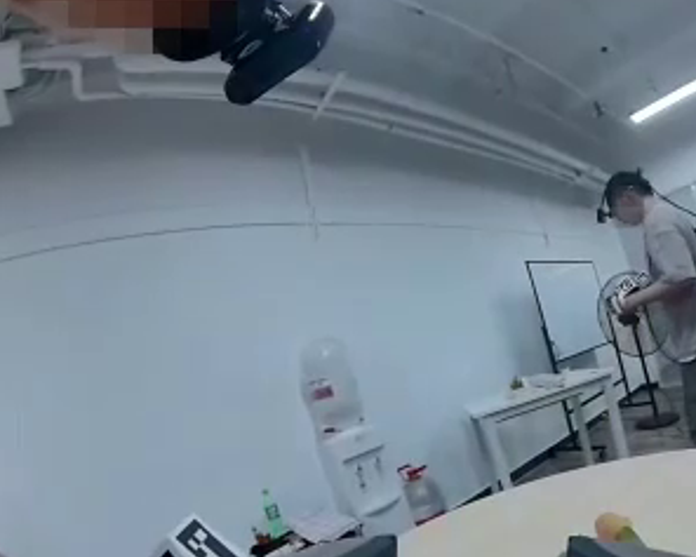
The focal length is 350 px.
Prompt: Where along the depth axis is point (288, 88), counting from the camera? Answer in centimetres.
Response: Depth: 217.9 centimetres.

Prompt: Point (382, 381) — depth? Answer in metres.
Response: 2.202 metres from the camera.

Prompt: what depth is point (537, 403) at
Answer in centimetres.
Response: Its depth is about 158.5 centimetres.

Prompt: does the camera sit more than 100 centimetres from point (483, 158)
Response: Yes

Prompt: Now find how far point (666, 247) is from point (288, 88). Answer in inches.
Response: I'd say 85.2 inches.

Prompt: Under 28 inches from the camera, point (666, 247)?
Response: No

